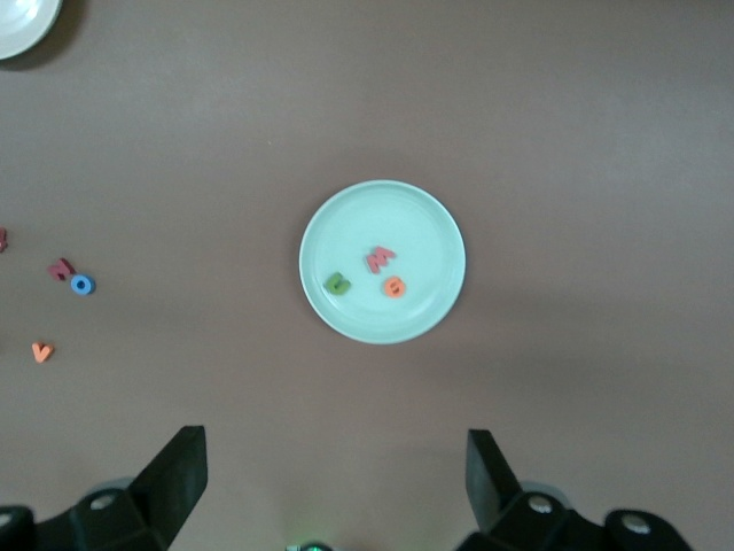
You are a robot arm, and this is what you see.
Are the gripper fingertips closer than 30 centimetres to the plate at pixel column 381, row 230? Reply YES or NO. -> NO
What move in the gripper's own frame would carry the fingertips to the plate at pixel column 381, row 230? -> 2.8 centimetres to the right, then 7.3 centimetres up, then 38.9 centimetres forward
